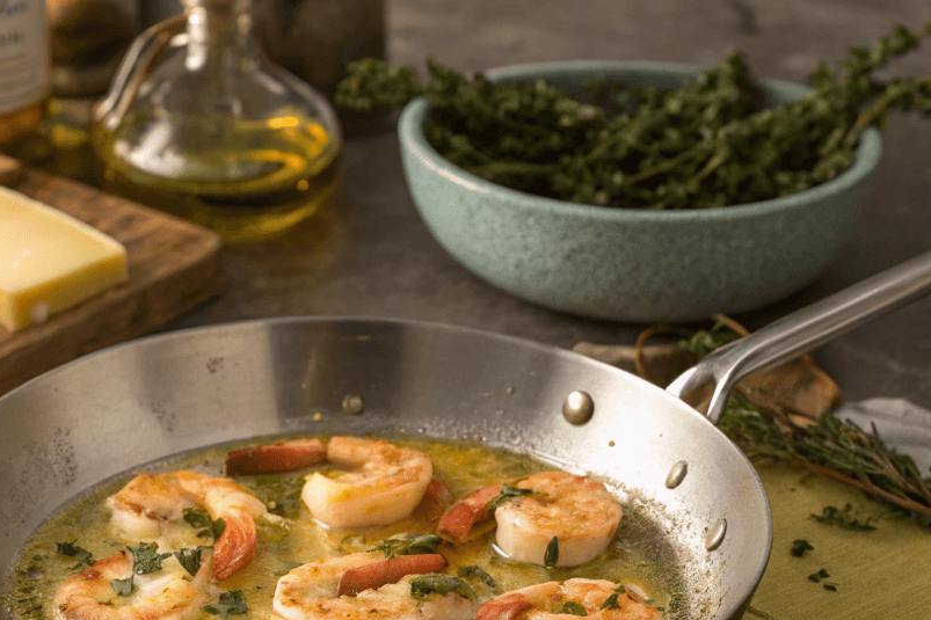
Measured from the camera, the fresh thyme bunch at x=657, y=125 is 28.7 inches away.
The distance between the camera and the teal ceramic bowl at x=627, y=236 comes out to 26.5 inches.
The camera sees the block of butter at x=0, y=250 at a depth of 27.6 inches.
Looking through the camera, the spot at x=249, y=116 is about 30.8 inches away.
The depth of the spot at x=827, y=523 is 23.7 inches.
